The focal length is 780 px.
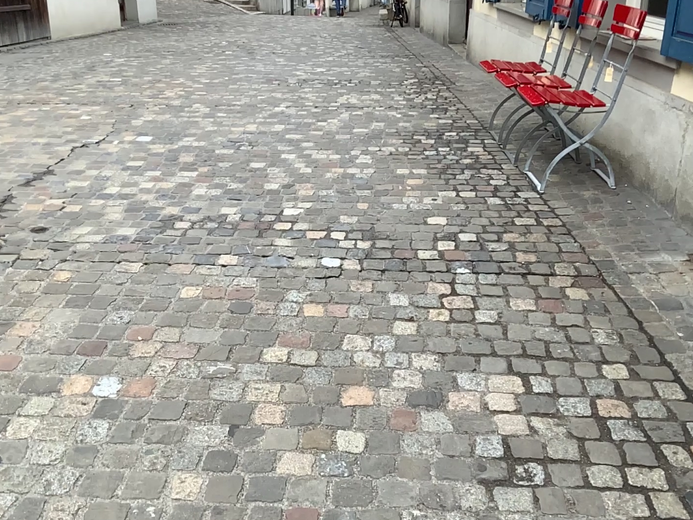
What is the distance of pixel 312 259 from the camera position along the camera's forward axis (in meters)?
3.28

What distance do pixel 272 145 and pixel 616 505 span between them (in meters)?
3.49

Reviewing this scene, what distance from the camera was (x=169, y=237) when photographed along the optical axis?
349 centimetres

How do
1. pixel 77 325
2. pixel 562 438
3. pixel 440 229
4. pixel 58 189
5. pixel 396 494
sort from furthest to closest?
1. pixel 58 189
2. pixel 440 229
3. pixel 77 325
4. pixel 562 438
5. pixel 396 494

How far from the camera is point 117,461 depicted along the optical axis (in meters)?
2.09

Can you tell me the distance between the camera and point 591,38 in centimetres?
429

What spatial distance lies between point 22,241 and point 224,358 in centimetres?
141

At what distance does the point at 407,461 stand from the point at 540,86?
260 cm

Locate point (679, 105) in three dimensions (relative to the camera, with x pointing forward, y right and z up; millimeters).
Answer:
(3483, 1498, 697)

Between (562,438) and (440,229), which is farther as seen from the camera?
(440,229)

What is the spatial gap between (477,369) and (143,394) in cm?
104

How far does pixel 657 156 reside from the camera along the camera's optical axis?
12.1 feet

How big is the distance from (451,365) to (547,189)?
1.88m

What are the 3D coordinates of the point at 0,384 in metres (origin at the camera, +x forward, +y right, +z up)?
(2.41, -1.06, -0.38)

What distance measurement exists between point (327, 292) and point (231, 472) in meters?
1.06

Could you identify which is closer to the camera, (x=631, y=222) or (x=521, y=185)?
(x=631, y=222)

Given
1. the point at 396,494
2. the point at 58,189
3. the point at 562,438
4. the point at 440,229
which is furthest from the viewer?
the point at 58,189

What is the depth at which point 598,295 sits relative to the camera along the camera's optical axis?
2.98 meters

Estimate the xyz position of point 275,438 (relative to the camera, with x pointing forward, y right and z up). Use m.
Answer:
(2.18, -0.20, -0.50)

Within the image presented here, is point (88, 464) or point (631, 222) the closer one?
point (88, 464)

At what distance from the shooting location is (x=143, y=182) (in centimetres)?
424

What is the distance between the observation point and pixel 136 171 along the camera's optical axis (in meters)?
4.43

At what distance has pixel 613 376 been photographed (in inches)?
97.6
